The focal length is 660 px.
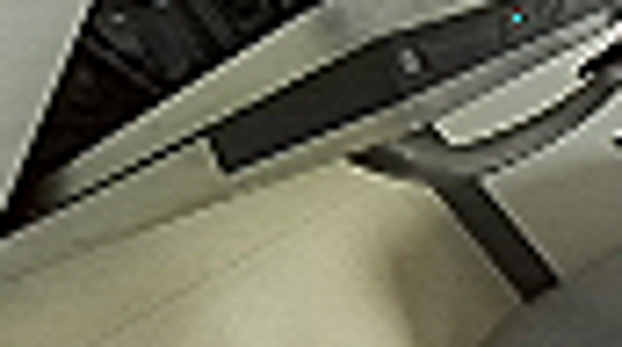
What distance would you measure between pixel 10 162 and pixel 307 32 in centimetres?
27.4

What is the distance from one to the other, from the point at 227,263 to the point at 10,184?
0.72 m

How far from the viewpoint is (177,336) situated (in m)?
1.08

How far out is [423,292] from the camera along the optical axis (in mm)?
1460

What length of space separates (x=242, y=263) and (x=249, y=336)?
0.452 ft

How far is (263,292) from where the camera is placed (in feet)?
4.02

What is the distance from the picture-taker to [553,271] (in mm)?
1539

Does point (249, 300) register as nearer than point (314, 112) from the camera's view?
No

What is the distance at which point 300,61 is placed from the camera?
334mm

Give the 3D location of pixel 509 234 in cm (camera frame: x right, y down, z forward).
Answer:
(46.7, 14.3, 158.2)

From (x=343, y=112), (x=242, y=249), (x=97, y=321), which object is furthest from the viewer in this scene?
(x=242, y=249)

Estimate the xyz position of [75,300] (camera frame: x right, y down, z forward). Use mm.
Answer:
(-367, 197, 1018)

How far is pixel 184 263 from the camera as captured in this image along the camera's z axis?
1160mm

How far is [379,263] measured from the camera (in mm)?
1434

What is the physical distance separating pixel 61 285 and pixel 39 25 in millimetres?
710

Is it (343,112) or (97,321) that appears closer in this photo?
(343,112)

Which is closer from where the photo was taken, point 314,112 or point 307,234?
point 314,112

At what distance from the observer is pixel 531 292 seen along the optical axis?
1.59 metres

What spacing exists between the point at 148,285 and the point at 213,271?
13.1 centimetres

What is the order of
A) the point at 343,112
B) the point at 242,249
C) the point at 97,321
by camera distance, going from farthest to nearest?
the point at 242,249, the point at 97,321, the point at 343,112

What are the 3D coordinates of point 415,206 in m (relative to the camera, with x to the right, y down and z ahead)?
(0.252, 0.077, 1.610)

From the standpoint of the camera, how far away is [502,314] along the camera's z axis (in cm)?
156.1

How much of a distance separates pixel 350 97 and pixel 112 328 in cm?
81.7
